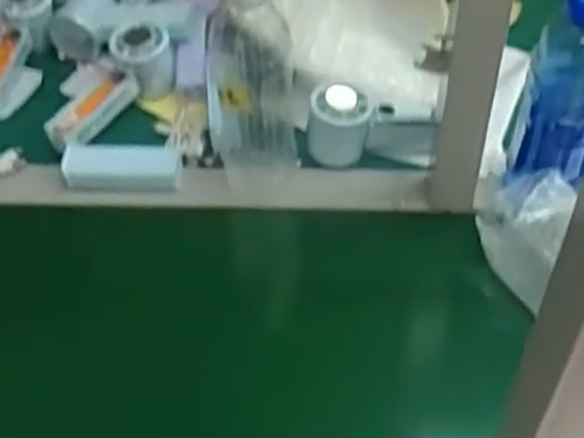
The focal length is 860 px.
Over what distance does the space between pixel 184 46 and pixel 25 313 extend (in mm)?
347

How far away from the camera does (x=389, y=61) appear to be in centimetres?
80.0

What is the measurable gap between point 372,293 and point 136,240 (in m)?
0.28

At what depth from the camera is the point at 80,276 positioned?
98.1 cm

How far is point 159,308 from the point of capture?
3.307ft

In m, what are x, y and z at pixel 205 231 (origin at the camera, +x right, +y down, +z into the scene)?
(-0.102, 0.015, 1.019)

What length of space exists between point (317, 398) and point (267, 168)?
0.33 metres

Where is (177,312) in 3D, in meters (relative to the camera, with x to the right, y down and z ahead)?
(-0.134, 0.110, 1.012)

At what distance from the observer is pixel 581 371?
0.991ft

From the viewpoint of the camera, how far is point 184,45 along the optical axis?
86.9 cm

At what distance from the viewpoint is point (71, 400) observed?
3.179 feet

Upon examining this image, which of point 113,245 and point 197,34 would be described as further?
point 113,245

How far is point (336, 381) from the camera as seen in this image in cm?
98.5

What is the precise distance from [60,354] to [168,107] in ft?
1.05

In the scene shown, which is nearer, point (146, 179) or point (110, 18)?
point (146, 179)

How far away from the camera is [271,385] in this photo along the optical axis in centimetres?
100.1

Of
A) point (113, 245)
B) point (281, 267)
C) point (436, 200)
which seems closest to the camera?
point (436, 200)

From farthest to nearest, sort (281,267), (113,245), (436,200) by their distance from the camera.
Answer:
(113,245) → (281,267) → (436,200)

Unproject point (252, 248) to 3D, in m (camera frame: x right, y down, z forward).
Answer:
(-0.039, 0.028, 0.832)

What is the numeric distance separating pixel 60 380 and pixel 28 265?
0.439ft

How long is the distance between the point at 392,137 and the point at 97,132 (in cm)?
27.7

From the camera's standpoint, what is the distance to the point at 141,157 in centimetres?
79.4

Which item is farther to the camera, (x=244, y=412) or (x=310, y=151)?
(x=244, y=412)
